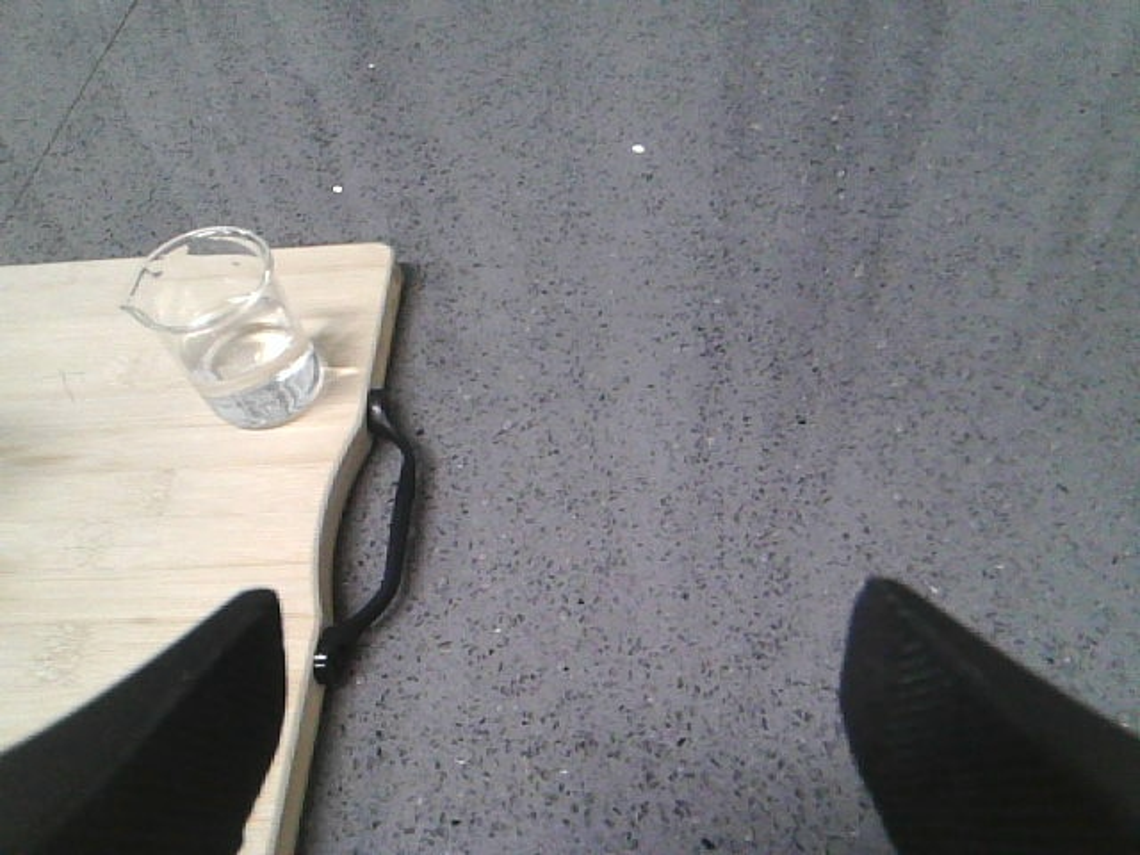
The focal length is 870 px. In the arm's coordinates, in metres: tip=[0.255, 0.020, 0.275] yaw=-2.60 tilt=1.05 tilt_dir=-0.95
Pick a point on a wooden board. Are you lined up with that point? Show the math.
Wooden board: pixel (145, 508)
Going straight down, the gripper lands: below the image
Error right in the image ≈ -0.174 m
Error up in the image ≈ 0.126 m
Image right, in the arm's axes = (cos(yaw), sin(yaw)) = (cos(-2.60), sin(-2.60)) = (-0.857, -0.516)
Image up, in the arm's axes = (-sin(yaw), cos(yaw)) = (0.516, -0.857)
Move = error right * image right + error up * image up = -0.174 * (-0.857, -0.516) + 0.126 * (0.516, -0.857) = (0.214, -0.018) m
Goal = tip + move = (0.255, 0.020) + (0.214, -0.018) = (0.469, 0.002) m
Distance to move = sqrt(0.214^2 + (-0.018)^2) = 0.215 m
Lined up (within 0.02 m)? 0.215 >= 0.02, so no
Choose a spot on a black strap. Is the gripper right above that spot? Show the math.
Black strap: pixel (333, 645)
Going straight down, the gripper lands: below the image
Error right in the image ≈ -0.098 m
Error up in the image ≈ 0.070 m
Image right, in the arm's axes = (cos(yaw), sin(yaw)) = (cos(-2.60), sin(-2.60)) = (-0.857, -0.516)
Image up, in the arm's axes = (-sin(yaw), cos(yaw)) = (0.516, -0.857)
Move = error right * image right + error up * image up = -0.098 * (-0.857, -0.516) + 0.070 * (0.516, -0.857) = (0.120, -0.009) m
Goal = tip + move = (0.255, 0.020) + (0.120, -0.009) = (0.375, 0.011) m
Distance to move = sqrt(0.120^2 + (-0.009)^2) = 0.120 m
Lined up (within 0.02 m)? 0.120 >= 0.02, so no
